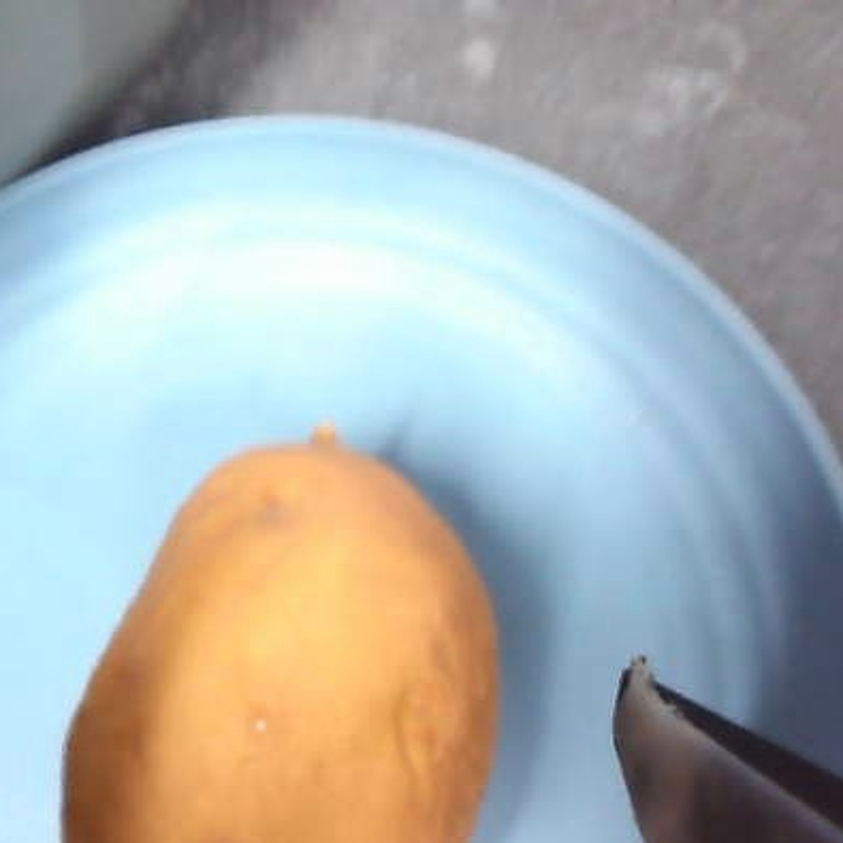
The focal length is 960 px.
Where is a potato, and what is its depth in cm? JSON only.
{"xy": [289, 726], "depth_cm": 12.2}
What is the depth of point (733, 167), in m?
0.202
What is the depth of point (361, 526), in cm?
13.5
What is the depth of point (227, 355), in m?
0.199
